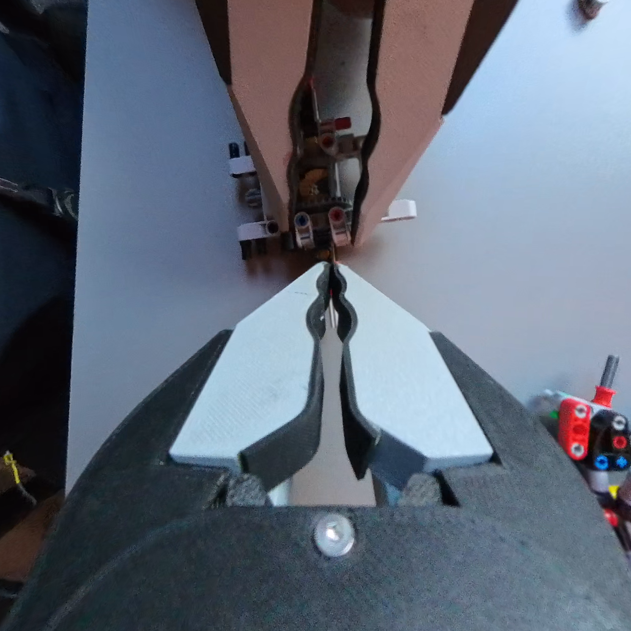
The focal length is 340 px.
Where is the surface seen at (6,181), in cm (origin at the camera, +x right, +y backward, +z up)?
(-17.6, -20.1, 7.7)

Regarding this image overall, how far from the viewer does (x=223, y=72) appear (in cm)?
10.7

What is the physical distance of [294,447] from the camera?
0.07 meters

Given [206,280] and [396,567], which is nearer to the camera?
[396,567]

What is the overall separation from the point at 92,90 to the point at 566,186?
0.26 meters

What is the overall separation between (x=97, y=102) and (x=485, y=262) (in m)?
0.23

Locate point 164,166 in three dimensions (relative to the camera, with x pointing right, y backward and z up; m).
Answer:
(-0.082, -0.187, 0.082)

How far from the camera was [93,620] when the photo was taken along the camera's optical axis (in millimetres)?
45

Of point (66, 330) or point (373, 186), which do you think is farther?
point (66, 330)

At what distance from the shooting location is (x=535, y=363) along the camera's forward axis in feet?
0.54

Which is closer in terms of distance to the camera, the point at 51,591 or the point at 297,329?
the point at 51,591

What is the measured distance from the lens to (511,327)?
6.49 inches

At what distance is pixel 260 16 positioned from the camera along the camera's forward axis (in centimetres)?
9.7

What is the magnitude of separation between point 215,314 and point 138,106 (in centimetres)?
12.3

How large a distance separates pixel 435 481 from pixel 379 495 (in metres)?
0.12

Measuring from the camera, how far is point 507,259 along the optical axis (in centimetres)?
16.4

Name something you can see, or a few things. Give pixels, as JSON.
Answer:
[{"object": "thin axle", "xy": [333, 315]}]

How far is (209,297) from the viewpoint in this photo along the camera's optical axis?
0.18 metres
